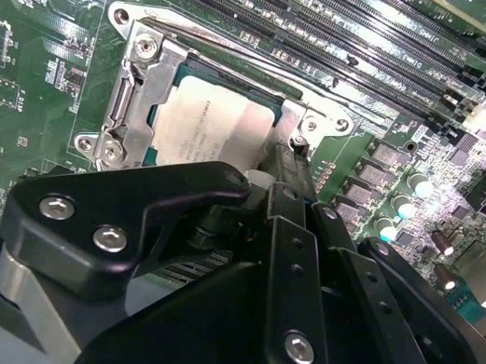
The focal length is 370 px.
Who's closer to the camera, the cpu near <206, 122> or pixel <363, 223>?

the cpu near <206, 122>

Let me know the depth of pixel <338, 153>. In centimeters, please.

roughly 16 cm

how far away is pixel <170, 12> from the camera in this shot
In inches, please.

roughly 5 in

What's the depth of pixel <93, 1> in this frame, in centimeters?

roughly 14 cm

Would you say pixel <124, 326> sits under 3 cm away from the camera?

no

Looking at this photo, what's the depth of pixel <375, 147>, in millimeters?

roughly 154 mm

